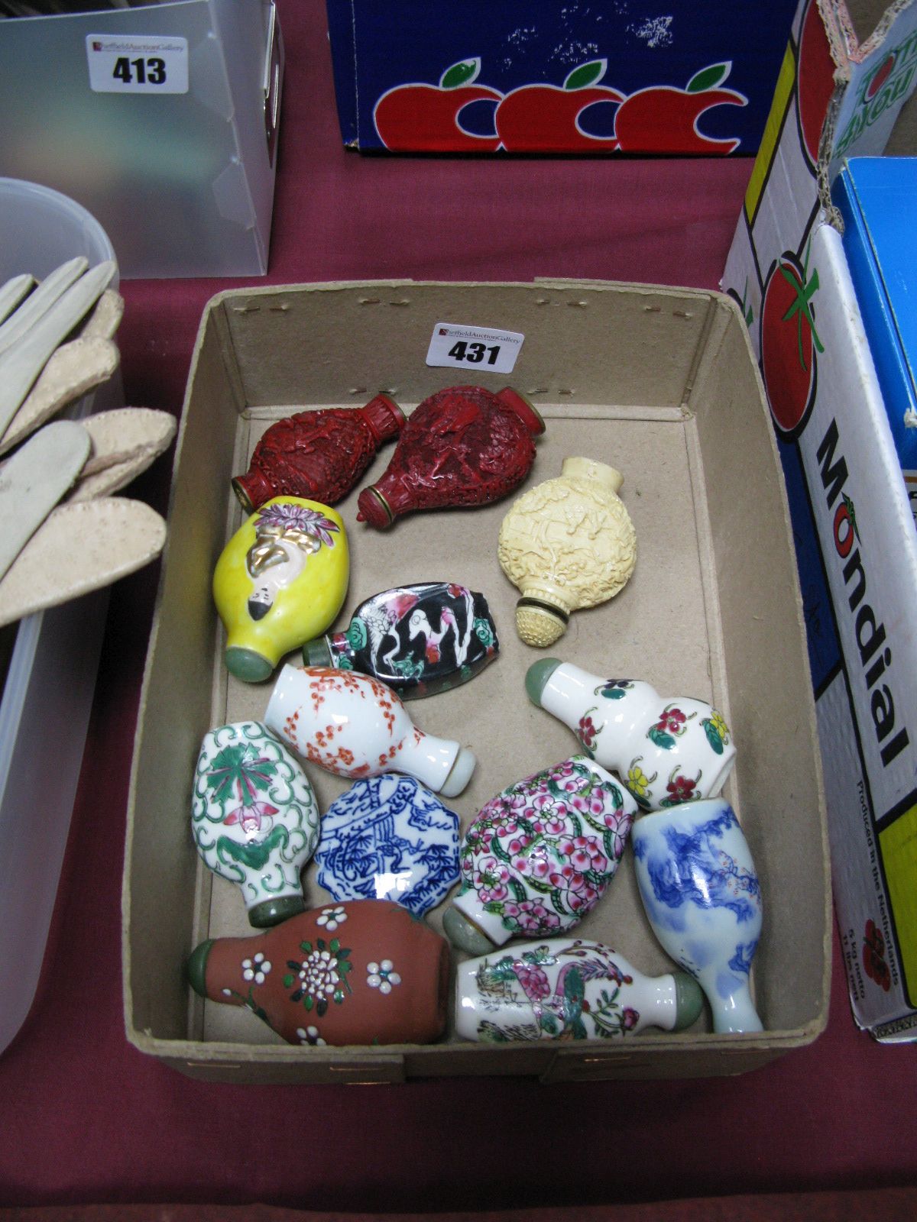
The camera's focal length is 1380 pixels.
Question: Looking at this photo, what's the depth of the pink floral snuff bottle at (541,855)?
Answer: Depth: 42.4 centimeters.

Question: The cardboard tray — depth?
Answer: 50.0 centimeters from the camera.

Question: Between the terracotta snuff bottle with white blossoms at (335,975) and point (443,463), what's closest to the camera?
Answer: Going with the terracotta snuff bottle with white blossoms at (335,975).

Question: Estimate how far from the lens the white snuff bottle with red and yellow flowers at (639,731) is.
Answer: Approximately 44.4 centimeters.

